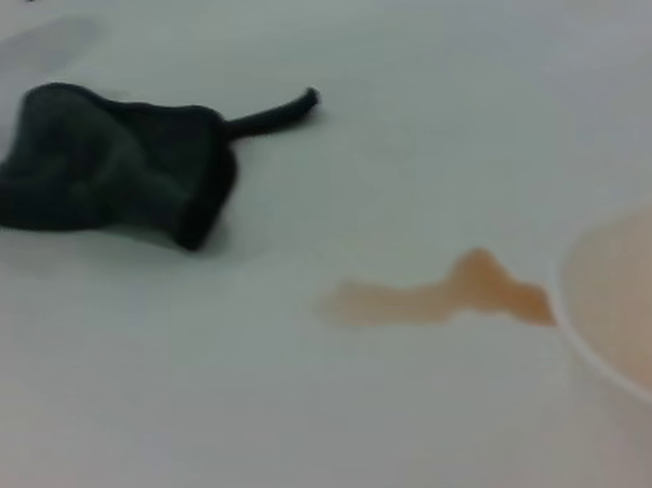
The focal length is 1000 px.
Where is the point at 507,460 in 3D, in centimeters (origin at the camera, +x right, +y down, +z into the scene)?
(5.1, 6.1, 28.8)

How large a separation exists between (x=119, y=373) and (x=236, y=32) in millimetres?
279

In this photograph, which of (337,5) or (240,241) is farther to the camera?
(337,5)

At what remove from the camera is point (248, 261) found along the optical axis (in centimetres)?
37.5

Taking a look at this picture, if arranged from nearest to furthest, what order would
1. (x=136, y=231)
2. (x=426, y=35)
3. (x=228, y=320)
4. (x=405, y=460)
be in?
(x=405, y=460), (x=228, y=320), (x=136, y=231), (x=426, y=35)

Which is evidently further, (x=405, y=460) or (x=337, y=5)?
(x=337, y=5)

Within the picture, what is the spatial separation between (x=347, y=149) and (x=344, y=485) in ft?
0.617

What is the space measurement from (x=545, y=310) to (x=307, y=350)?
81mm

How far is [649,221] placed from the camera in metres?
0.246

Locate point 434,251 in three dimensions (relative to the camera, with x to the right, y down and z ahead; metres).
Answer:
(0.040, 0.003, 0.371)

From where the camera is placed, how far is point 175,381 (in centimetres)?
32.4

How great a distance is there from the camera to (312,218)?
395mm

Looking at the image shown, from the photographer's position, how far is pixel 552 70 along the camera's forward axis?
48.5 centimetres

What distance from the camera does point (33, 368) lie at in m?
0.334

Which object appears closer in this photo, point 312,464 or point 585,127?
point 312,464

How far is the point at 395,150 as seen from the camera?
0.433 metres

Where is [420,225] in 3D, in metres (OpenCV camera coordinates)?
(0.036, -0.007, 0.385)

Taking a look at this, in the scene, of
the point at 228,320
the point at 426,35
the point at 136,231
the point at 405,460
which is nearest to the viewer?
the point at 405,460

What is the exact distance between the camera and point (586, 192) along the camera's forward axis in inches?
15.59

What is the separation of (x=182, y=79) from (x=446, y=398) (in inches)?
10.41

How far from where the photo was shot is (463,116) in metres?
0.454

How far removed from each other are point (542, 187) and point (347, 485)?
16.7cm

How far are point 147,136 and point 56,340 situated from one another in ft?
0.397
